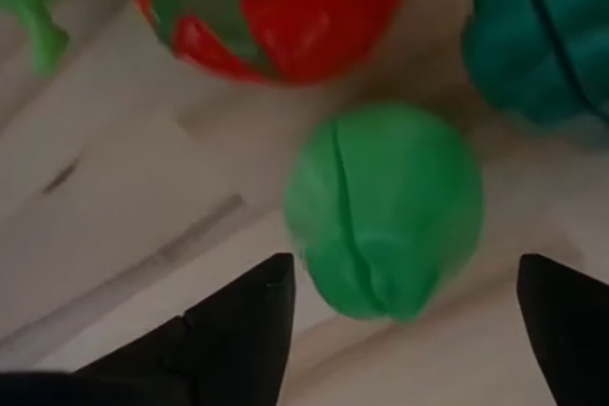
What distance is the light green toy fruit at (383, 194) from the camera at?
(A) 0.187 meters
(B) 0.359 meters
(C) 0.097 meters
C
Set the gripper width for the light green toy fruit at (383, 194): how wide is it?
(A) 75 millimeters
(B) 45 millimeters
B
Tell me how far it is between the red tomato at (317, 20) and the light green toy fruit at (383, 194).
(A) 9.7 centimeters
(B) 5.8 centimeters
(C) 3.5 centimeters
C
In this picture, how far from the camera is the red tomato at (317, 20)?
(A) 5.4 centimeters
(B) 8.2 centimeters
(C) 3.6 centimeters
B
